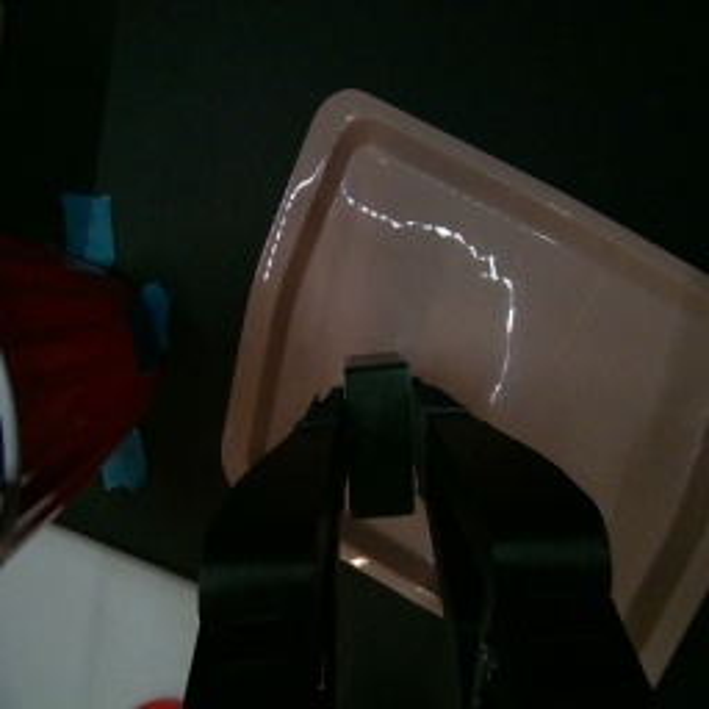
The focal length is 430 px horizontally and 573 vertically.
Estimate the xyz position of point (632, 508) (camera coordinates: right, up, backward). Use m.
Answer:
(0.114, -0.047, -0.177)

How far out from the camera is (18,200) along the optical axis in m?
0.192

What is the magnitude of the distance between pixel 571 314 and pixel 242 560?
152 mm

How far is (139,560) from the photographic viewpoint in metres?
0.201

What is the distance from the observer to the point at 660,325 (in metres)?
0.170

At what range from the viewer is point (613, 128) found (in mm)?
165

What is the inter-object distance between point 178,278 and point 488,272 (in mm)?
133

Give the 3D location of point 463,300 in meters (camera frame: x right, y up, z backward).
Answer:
(0.043, 0.017, -0.177)

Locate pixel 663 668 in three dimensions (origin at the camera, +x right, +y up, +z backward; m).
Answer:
(0.125, -0.096, -0.176)

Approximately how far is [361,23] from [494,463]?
14.6cm

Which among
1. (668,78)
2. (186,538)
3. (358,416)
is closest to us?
(358,416)

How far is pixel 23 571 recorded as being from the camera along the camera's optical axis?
206 millimetres

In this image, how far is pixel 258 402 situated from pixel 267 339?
0.81 inches

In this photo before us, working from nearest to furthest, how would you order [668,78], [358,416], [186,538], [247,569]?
[247,569] → [358,416] → [668,78] → [186,538]

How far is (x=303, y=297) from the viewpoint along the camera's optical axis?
0.183 m

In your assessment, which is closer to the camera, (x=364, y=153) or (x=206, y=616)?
(x=206, y=616)

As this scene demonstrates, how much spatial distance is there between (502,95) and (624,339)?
0.287ft

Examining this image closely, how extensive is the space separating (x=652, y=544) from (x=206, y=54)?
240mm

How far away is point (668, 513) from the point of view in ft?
0.576

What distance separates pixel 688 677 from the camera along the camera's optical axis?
0.592 ft

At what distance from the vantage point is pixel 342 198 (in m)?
0.178

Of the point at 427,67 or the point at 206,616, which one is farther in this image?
the point at 427,67
